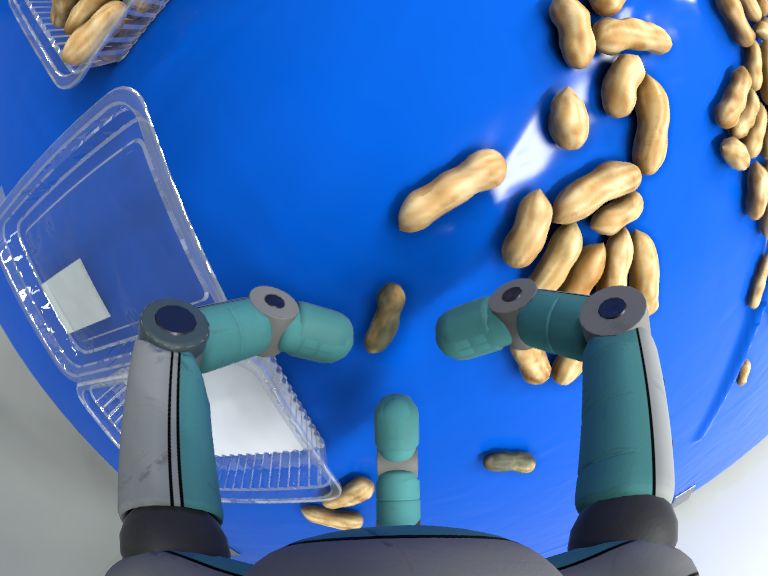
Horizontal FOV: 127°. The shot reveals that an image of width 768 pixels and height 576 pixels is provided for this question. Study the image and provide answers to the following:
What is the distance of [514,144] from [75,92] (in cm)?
25.0

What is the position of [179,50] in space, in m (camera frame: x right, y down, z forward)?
(-0.101, -0.117, 0.122)

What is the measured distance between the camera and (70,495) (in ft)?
2.07

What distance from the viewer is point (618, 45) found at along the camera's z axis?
4.11 inches

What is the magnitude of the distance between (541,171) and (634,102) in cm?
6.0

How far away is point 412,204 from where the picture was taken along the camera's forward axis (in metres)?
0.14

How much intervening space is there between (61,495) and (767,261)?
153.5 cm

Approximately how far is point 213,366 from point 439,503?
0.842 ft

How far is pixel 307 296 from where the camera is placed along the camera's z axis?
0.581ft

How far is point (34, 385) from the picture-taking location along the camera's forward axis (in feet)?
2.22

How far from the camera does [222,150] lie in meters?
0.14

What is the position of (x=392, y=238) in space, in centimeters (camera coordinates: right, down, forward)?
(0.4, -2.4, 16.4)

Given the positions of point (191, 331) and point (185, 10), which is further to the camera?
point (185, 10)

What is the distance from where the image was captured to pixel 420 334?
187 millimetres

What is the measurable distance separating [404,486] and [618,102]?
205 millimetres

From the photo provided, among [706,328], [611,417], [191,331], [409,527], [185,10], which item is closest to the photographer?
[409,527]

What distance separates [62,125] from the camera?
0.430 feet

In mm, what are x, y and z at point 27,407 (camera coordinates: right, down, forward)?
(-1114, 373, 621)

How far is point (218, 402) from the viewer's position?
0.689 feet

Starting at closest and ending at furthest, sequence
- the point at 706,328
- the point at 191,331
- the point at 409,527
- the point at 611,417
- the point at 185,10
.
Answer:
1. the point at 409,527
2. the point at 611,417
3. the point at 191,331
4. the point at 185,10
5. the point at 706,328

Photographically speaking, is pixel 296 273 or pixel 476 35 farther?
pixel 296 273

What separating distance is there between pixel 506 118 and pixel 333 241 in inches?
3.96
